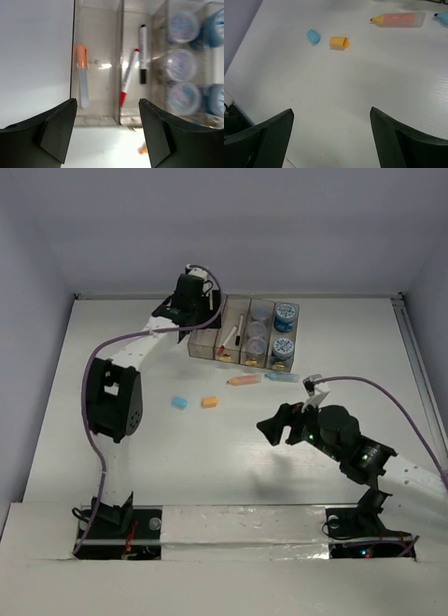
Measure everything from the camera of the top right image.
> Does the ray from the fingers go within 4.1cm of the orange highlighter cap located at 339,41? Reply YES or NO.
NO.
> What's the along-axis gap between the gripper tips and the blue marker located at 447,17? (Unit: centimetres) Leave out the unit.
16.6
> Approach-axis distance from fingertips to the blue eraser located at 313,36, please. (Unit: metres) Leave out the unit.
0.271
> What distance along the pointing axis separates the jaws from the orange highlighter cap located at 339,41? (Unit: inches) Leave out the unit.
8.6
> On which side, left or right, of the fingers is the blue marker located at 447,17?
right
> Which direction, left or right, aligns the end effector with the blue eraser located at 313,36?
left
